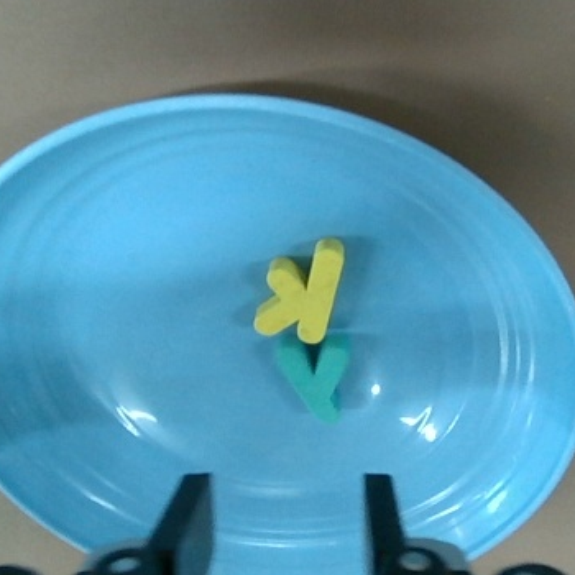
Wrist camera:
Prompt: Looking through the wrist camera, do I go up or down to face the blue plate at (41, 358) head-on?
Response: Head up to aim at the blue plate at (41, 358).

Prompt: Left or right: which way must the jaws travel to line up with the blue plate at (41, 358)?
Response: Left, no doubt.

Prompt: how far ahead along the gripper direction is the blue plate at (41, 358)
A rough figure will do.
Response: I'd say 44 millimetres.

